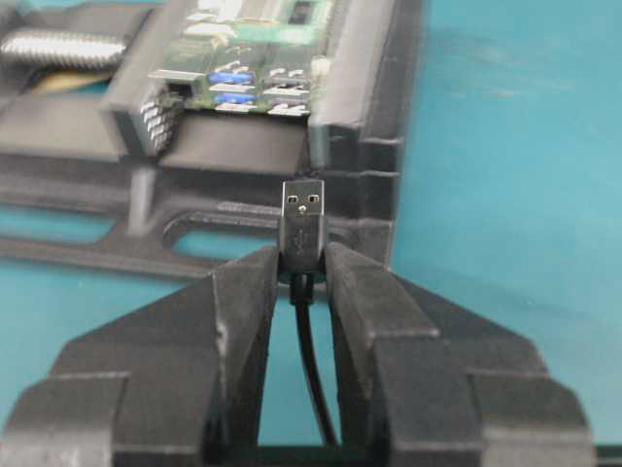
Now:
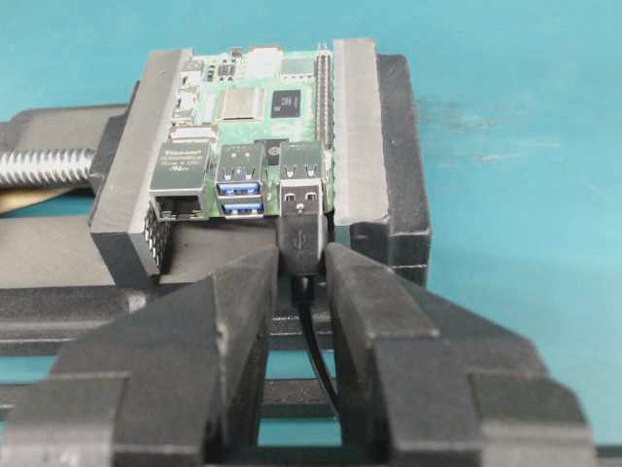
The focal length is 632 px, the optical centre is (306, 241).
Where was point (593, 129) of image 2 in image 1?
[613, 76]
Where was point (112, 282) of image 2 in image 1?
[116, 159]
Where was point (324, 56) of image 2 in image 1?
out of view
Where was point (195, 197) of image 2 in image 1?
[193, 86]
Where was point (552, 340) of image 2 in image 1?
[515, 263]
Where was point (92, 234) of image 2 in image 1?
[100, 111]
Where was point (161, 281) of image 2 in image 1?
[160, 164]
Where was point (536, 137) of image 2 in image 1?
[553, 78]
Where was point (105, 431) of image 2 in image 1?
on the gripper
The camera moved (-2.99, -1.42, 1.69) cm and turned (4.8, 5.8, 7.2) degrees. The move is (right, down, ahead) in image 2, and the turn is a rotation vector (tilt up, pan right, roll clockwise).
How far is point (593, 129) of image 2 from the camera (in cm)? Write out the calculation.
Match in image 1: (613, 76)
Lens distortion: small
Without the rotation = (613, 76) rotated by (-4.8, -5.8, -7.2) degrees = (514, 106)
Shift in x = 514 − 593 = -79 px
Pixels from centre = 514 − 306 = 208 px
Depth = (focal length × move right − pixels from centre × move ahead) / shift = (632 × (-2.99) − 208 × 1.69) / (-79) = (-1889.68 − 351.52) / (-79) = -2241.2 / (-79) = 28.4 cm
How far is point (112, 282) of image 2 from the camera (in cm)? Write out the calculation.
Match in image 1: (116, 159)
Lens distortion: small
Without the rotation = (116, 159) rotated by (-4.8, -5.8, -7.2) degrees = (39, 239)
Shift in x = 39 − 112 = -73 px
Pixels from centre = 39 − 306 = -267 px
Depth = (focal length × move right − pixels from centre × move ahead) / shift = (632 × (-2.99) − (-267) × 1.69) / (-73) = (-1889.68 − (-451.23)) / (-73) = -1438.45 / (-73) = 19.7 cm
